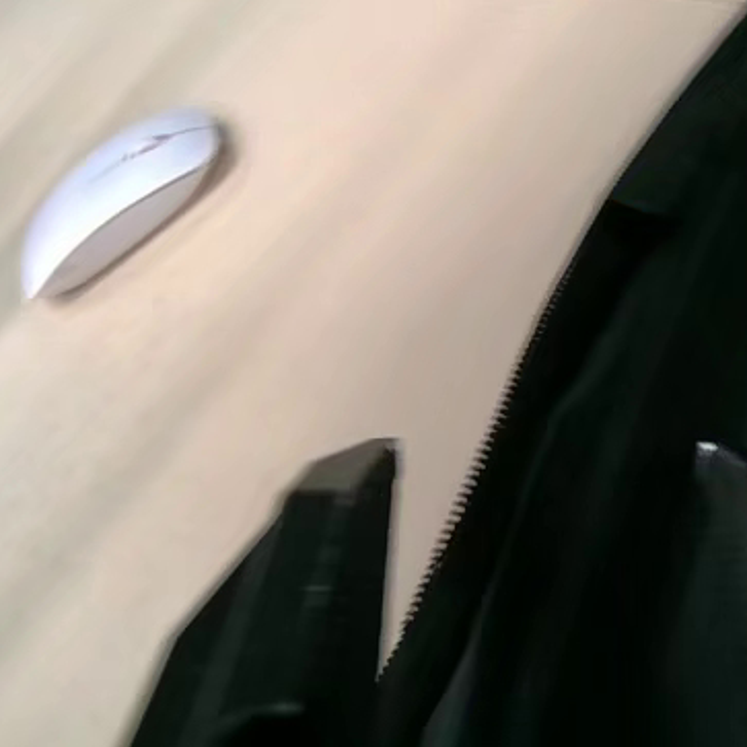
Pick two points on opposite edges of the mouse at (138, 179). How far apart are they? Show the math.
True span ≈ 10.7 cm
Edges: (21, 273), (214, 119)
Apparent span = √((214 - 21)² + (273 - 119)²) = 247 px
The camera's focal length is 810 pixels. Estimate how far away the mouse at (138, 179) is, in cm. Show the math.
Distance = focal length × true span / apparent span = 810 × 10.7 / 247 = 35.1 cm
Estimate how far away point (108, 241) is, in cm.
33.2
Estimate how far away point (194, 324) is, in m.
0.285
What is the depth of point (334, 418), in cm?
23.2
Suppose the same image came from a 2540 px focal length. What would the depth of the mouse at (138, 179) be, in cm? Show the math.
Distance = focal length × true span / apparent span = 2540 × 10.7 / 247 = 110.0 cm
